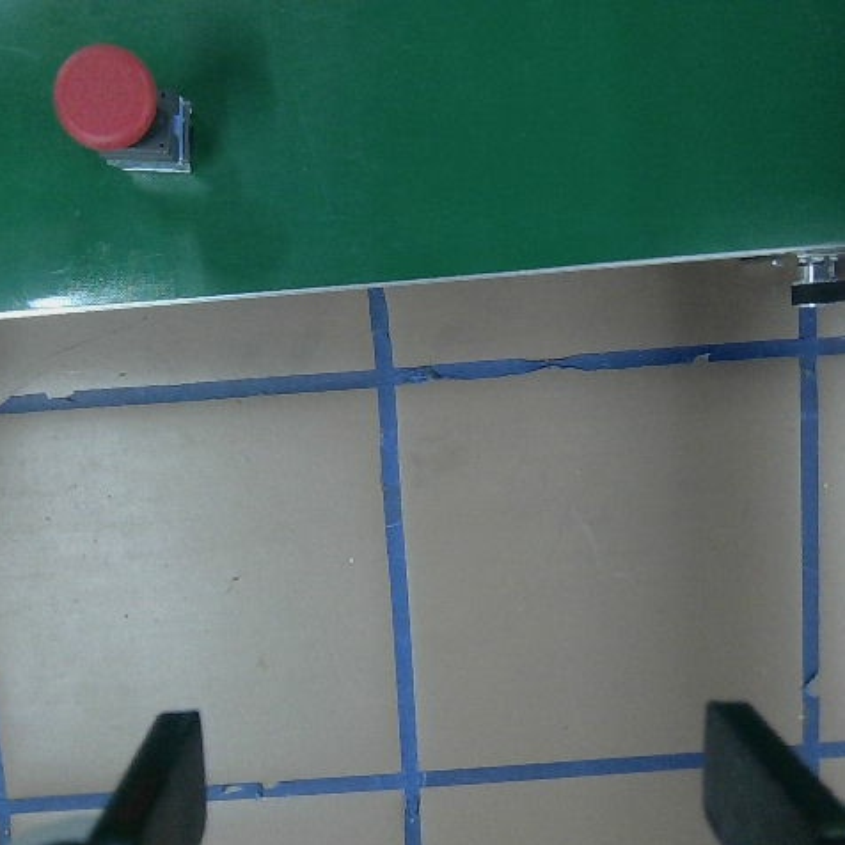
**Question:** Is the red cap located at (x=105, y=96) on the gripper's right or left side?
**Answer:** left

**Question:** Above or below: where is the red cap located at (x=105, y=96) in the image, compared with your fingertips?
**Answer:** above

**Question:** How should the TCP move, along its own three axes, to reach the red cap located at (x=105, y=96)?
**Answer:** 0.119 metres left; 0.169 metres up; 0.168 metres forward

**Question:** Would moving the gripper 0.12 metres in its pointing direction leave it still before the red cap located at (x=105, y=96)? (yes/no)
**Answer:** yes

